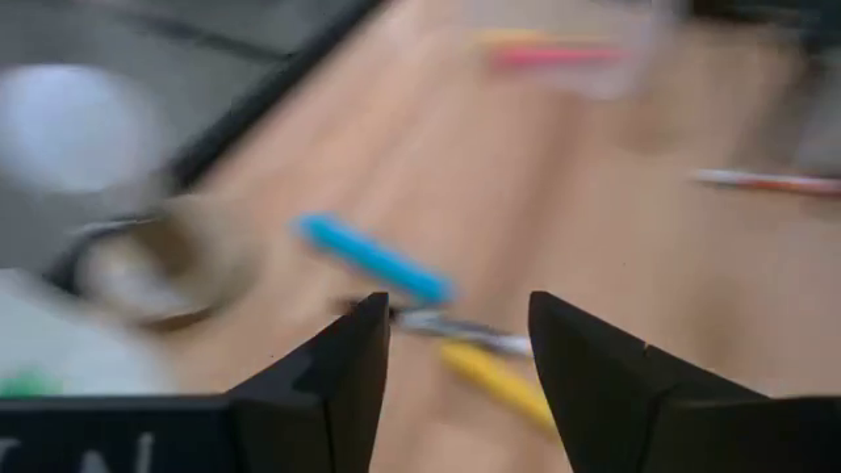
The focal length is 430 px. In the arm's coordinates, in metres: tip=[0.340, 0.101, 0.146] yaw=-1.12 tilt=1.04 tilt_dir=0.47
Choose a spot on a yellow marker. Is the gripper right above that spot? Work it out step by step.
Yellow marker: at (468, 360)
Going straight down, the gripper lands at: (450, 457)
Offset right in the picture ≈ 0.011 m
Offset up in the picture ≈ 0.047 m
Picture right, in the arm's axes = (cos(yaw), sin(yaw)) = (cos(-1.12), sin(-1.12)) = (0.436, -0.900)
Picture up, in the arm's axes = (-sin(yaw), cos(yaw)) = (0.900, 0.436)
Move = offset right × picture right + offset up × picture up = 0.011 × (0.436, -0.900) + 0.047 × (0.900, 0.436) = (0.047, 0.011) m
Goal = tip + move = (0.340, 0.101) + (0.047, 0.011) = (0.387, 0.112) m
Distance to move = √(0.047² + 0.011²) = 0.048 m
Lined up (within 0.02 m)? 0.048 ≥ 0.02, so no
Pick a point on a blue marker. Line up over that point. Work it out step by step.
Blue marker: at (329, 234)
Going straight down, the gripper lands at: (450, 457)
Offset right in the picture ≈ -0.080 m
Offset up in the picture ≈ 0.136 m
Picture right, in the arm's axes = (cos(yaw), sin(yaw)) = (cos(-1.12), sin(-1.12)) = (0.436, -0.900)
Picture up, in the arm's axes = (-sin(yaw), cos(yaw)) = (0.900, 0.436)
Move = offset right × picture right + offset up × picture up = -0.080 × (0.436, -0.900) + 0.136 × (0.900, 0.436) = (0.088, 0.131) m
Goal = tip + move = (0.340, 0.101) + (0.088, 0.131) = (0.428, 0.232) m
Distance to move = √(0.088² + 0.131²) = 0.158 m
Lined up already (within 0.02 m)? 0.158 ≥ 0.02, so no
